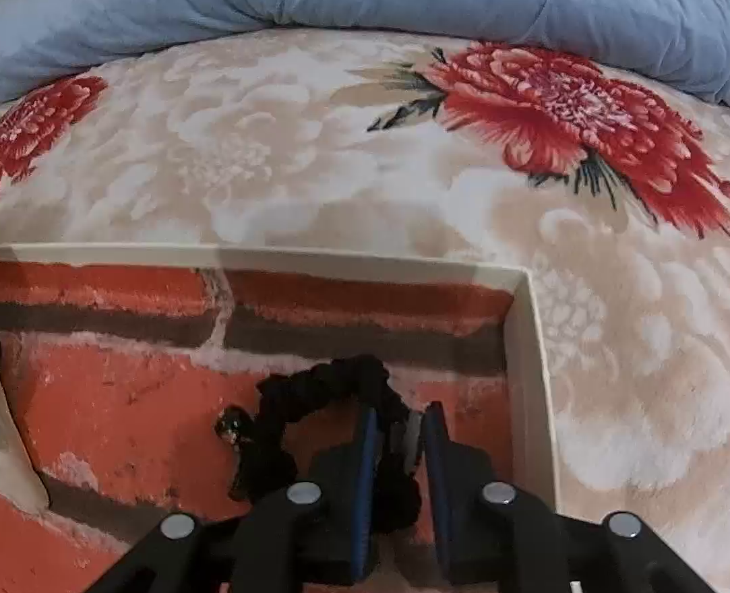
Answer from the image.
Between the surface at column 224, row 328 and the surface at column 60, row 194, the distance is 7.7 in.
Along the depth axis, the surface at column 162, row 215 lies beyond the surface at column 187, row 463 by 2.9 in.
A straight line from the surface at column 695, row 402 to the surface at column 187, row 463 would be 8.0 in long.
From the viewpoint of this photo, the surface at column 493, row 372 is 6.0 in away.
